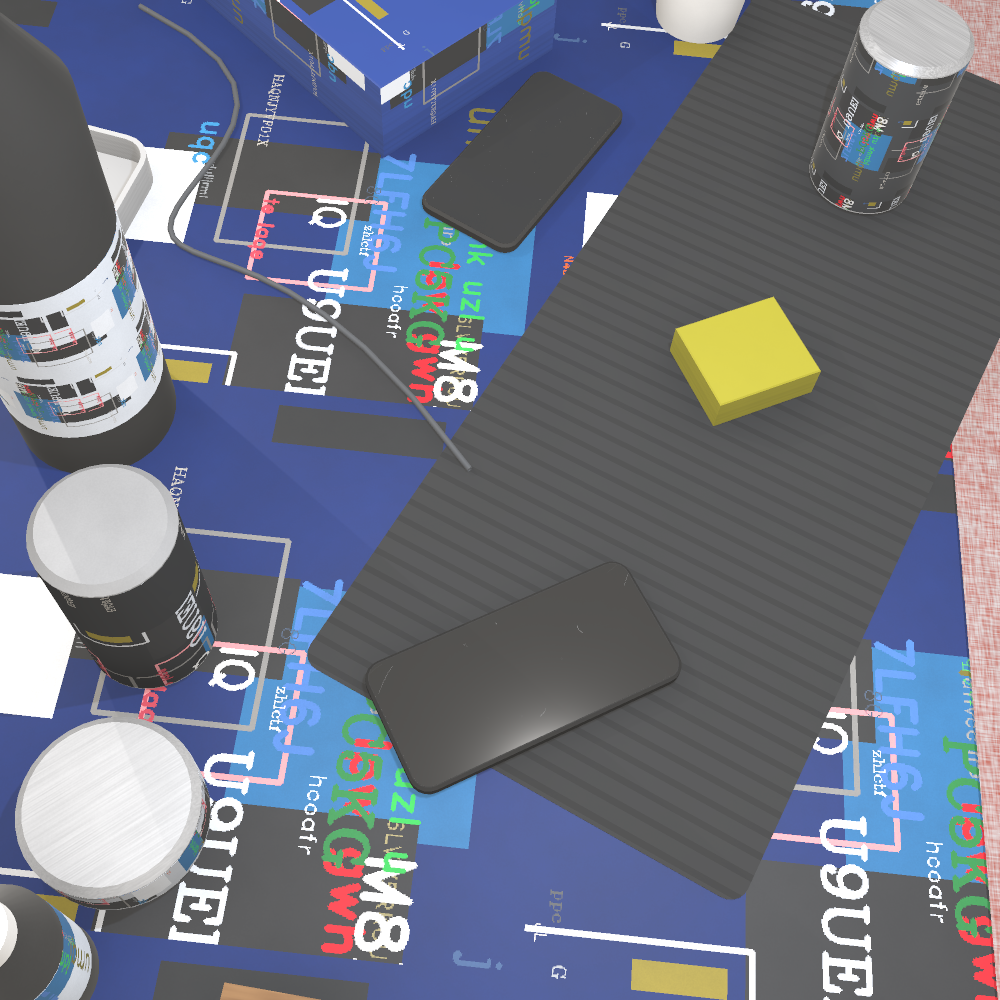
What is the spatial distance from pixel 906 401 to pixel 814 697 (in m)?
0.20

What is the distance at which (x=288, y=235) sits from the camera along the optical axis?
0.80 meters

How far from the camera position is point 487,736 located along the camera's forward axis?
0.64 m

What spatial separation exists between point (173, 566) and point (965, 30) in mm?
533

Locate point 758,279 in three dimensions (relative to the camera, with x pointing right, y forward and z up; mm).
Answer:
(160, 797, 137)

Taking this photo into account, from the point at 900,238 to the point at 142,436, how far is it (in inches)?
19.02

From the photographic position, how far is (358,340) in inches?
29.87

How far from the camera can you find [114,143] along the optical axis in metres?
0.81

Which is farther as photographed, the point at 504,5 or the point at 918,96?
the point at 504,5

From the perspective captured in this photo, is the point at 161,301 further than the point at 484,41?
No

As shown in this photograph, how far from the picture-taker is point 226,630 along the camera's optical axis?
67.2cm

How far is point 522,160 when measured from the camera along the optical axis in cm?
82.5

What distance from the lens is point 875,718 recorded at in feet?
2.18

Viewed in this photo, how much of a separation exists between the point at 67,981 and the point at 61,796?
0.08 m

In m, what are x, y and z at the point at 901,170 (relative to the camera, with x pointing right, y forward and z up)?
(0.246, 0.788, 0.202)

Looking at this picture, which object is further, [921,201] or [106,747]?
[921,201]

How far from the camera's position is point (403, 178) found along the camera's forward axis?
0.82 meters
